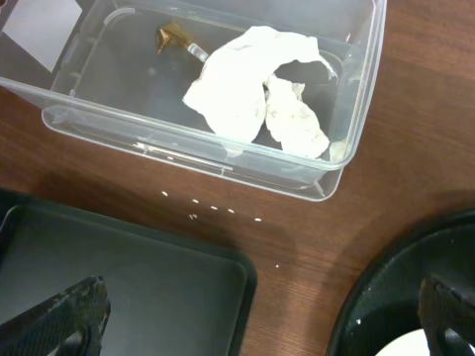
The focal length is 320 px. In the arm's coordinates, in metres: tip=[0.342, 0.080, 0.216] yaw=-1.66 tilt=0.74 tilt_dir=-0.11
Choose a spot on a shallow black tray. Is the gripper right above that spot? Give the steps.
Shallow black tray: pixel (31, 243)
Going straight down, the gripper lands at: (260, 278)
Error right in the image ≈ -0.230 m
Error up in the image ≈ 0.030 m
Image right, in the arm's axes = (cos(yaw), sin(yaw)) = (cos(-1.66), sin(-1.66)) = (-0.089, -0.996)
Image up, in the arm's axes = (-sin(yaw), cos(yaw)) = (0.996, -0.089)
Move = error right · image right + error up · image up = -0.230 · (-0.089, -0.996) + 0.030 · (0.996, -0.089) = (0.050, 0.226) m
Goal = tip + move = (0.342, 0.080) + (0.050, 0.226) = (0.392, 0.306) m
Length of the move = √(0.050² + 0.226²) = 0.231 m
Lined up (within 0.02 m)? 0.231 ≥ 0.02, so no
